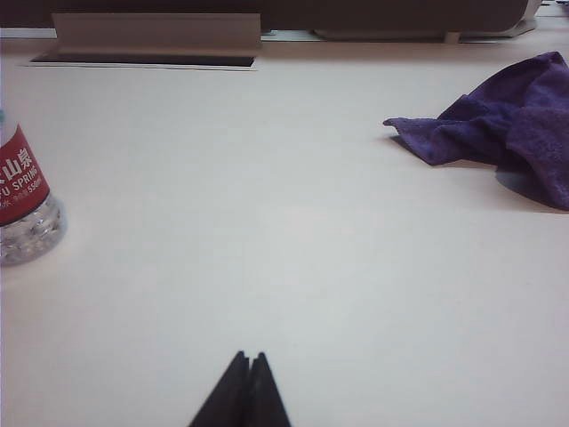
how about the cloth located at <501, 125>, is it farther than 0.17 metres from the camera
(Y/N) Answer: Y
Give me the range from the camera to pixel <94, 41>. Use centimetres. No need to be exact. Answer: 71 centimetres
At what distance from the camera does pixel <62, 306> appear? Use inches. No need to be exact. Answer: 10 inches
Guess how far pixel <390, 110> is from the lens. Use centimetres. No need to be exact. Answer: 48 centimetres
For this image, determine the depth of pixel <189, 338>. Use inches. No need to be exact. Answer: 9 inches
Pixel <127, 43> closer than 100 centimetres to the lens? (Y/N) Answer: Y
